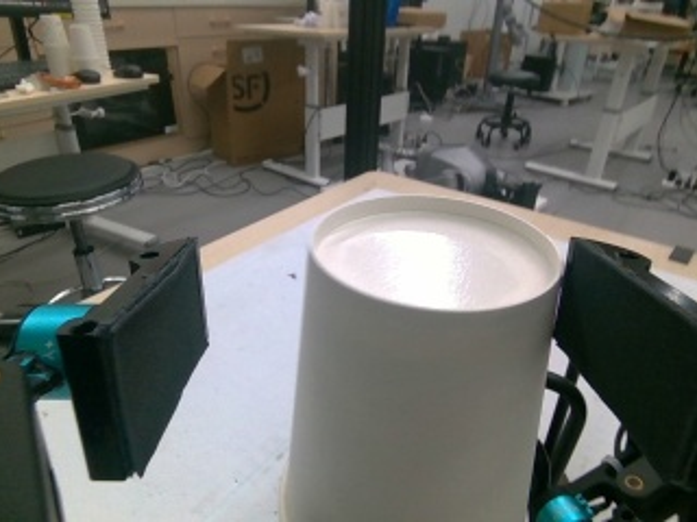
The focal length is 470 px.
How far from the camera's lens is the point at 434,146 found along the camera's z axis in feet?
7.215

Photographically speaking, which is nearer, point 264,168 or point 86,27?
point 86,27

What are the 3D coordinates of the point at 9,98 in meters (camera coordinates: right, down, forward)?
(-0.859, -0.412, 1.173)

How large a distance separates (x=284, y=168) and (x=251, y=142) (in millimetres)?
292

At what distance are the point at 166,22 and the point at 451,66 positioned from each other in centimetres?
267.9

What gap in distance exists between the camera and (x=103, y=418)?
0.218 ft

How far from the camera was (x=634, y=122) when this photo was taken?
2686mm

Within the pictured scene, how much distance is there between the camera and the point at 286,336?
0.393 m

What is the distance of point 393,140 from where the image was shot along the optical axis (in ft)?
9.753

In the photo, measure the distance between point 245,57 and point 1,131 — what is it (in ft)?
3.878

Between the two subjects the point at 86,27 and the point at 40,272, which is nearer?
the point at 86,27

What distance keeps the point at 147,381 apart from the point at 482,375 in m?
0.056

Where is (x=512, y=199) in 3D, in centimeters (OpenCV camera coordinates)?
(68.2, -25.8, 197.4)

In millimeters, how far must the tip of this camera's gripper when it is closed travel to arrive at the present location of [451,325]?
35

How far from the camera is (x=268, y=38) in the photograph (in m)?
2.488

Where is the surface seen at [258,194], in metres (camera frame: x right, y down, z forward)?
(-0.444, -0.326, 2.314)

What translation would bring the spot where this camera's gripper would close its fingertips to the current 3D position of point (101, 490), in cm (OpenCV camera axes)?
(-15.0, 12.5, 15.4)

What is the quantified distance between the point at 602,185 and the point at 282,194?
1.691m

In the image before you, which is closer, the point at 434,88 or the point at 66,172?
the point at 66,172

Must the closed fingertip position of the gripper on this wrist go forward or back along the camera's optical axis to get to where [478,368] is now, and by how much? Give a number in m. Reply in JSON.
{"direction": "back", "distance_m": 0.031}

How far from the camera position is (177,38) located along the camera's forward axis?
258.3cm

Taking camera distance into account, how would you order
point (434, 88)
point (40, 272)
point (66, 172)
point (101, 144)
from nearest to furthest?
1. point (66, 172)
2. point (40, 272)
3. point (101, 144)
4. point (434, 88)

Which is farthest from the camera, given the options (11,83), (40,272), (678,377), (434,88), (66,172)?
(434,88)

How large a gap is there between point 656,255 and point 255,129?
7.840 feet

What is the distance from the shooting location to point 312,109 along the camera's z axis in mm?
2274

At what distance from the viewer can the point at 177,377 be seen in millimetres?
87

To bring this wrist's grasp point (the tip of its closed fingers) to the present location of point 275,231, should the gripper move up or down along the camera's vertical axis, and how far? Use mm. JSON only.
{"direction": "up", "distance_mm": 43}
